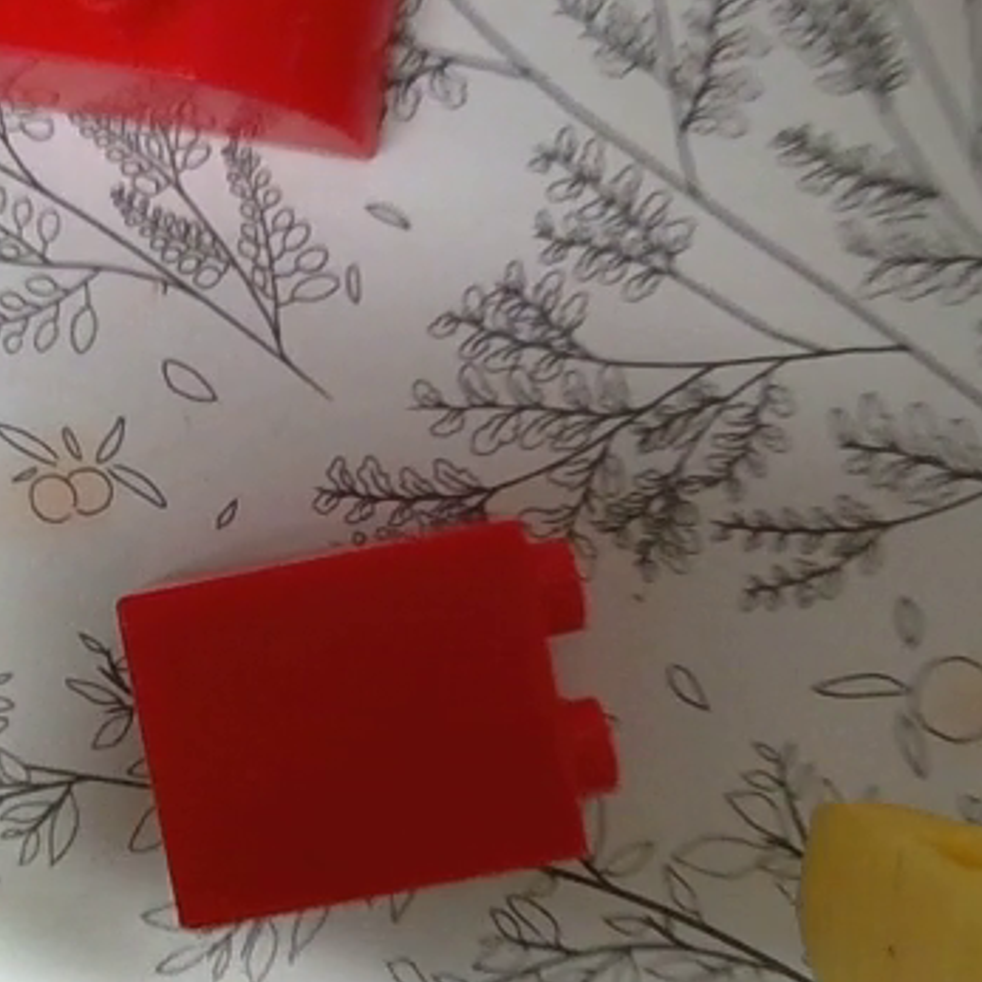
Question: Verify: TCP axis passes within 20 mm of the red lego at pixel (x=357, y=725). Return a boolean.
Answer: True

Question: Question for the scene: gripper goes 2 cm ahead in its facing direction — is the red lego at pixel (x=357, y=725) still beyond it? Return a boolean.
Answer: False

